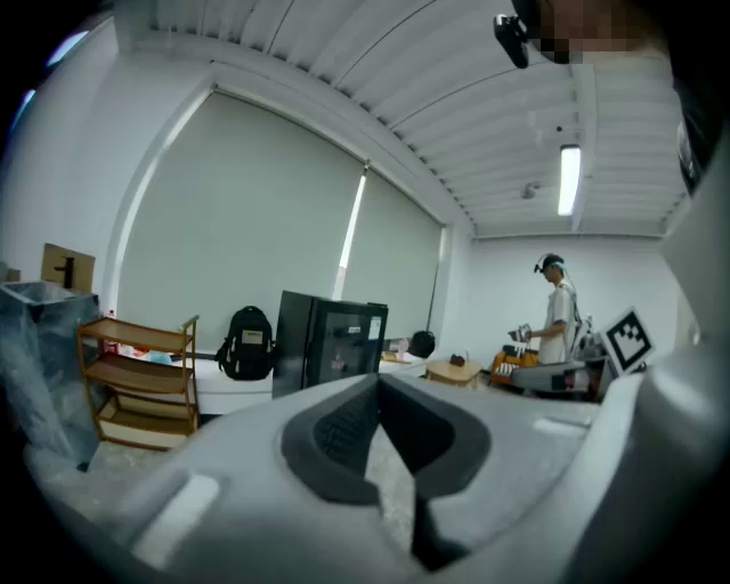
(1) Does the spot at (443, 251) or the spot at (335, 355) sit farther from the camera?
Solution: the spot at (443, 251)
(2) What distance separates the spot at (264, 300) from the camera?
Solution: about 44.8 inches
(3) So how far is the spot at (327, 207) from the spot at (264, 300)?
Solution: about 36.9 inches
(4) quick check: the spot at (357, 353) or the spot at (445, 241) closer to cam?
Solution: the spot at (357, 353)
